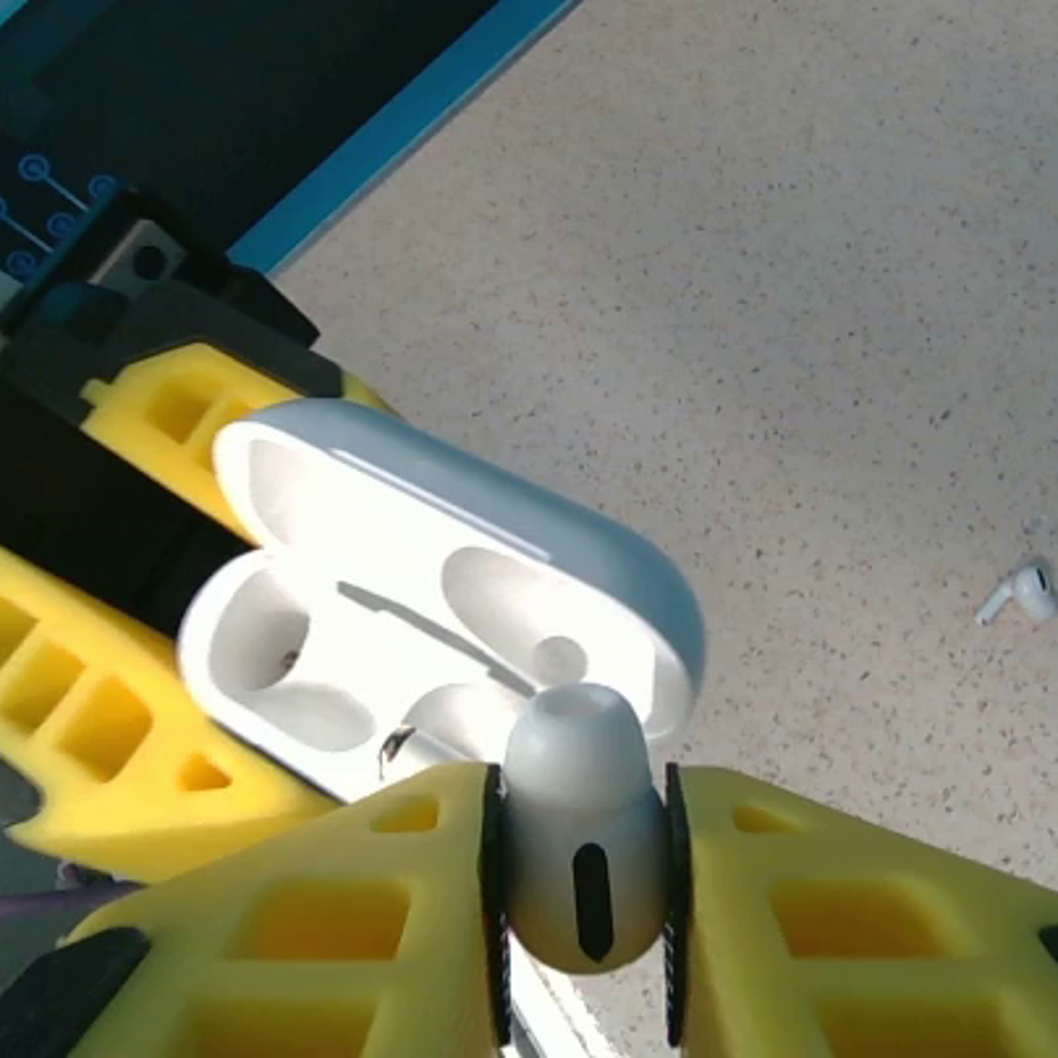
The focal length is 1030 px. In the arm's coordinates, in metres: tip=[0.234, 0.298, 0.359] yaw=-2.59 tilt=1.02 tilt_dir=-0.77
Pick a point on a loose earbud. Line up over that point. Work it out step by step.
Loose earbud: pixel (1014, 590)
Where the gripper would land: (587, 820)
Offset right in the image ≈ 0.053 m
Offset up in the image ≈ 0.134 m
Image right, in the arm's axes = (cos(yaw), sin(yaw)) = (cos(-2.59), sin(-2.59)) = (-0.852, -0.524)
Image up, in the arm's axes = (-sin(yaw), cos(yaw)) = (0.524, -0.852)
Move = offset right × image right + offset up × image up = 0.053 × (-0.852, -0.524) + 0.134 × (0.524, -0.852) = (0.025, -0.142) m
New position = tip + move = (0.234, 0.298) + (0.025, -0.142) = (0.259, 0.156) m
Length of the move = √(0.025² + (-0.142)²) = 0.144 m
Lined up already (within 0.02 m)? 0.144 ≥ 0.02, so no
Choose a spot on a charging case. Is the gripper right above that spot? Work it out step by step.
Charging case: pixel (417, 590)
Where the gripper would land: (587, 820)
Offset right in the image ≈ -0.018 m
Offset up in the image ≈ 0.025 m
Image right, in the arm's axes = (cos(yaw), sin(yaw)) = (cos(-2.59), sin(-2.59)) = (-0.852, -0.524)
Image up, in the arm's axes = (-sin(yaw), cos(yaw)) = (0.524, -0.852)
Move = offset right × image right + offset up × image up = -0.018 × (-0.852, -0.524) + 0.025 × (0.524, -0.852) = (0.028, -0.012) m
New position = tip + move = (0.234, 0.298) + (0.028, -0.012) = (0.262, 0.286) m
Length of the move = √(0.028² + (-0.012)²) = 0.030 m
Lined up (within 0.02 m)? 0.030 ≥ 0.02, so no
